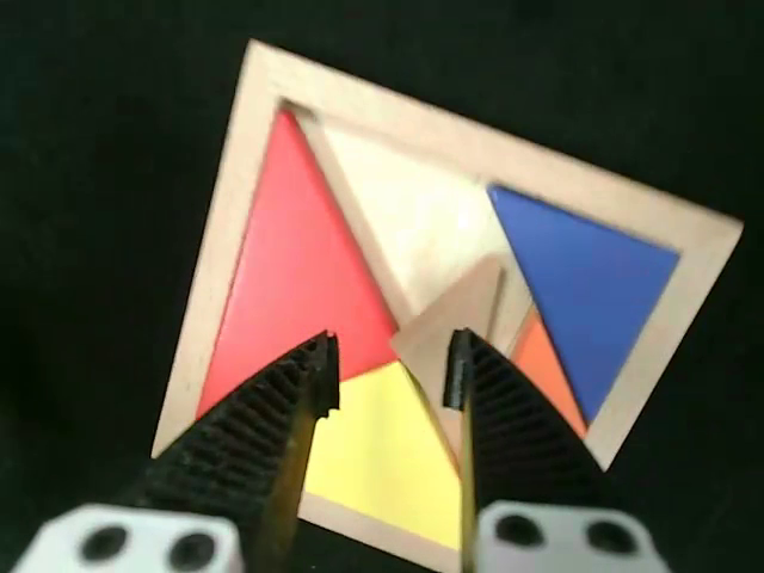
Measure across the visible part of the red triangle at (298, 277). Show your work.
True size ~ 4.1 cm
Edge pixels: (236, 261), (385, 300)
Apparent size = sqrt((385 - 236)**2 + (300 - 261)**2) = 154 px
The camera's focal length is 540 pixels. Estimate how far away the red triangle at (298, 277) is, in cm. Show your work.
Distance from the camera = focal length * true size / apparent size = 540 * 4.1 / 154 = 14.4 cm
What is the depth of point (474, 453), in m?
0.091
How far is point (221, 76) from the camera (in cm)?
13.8
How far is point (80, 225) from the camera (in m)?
0.153
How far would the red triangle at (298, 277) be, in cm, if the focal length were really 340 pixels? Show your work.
Distance from the camera = focal length * true size / apparent size = 340 * 4.1 / 154 = 9.1 cm
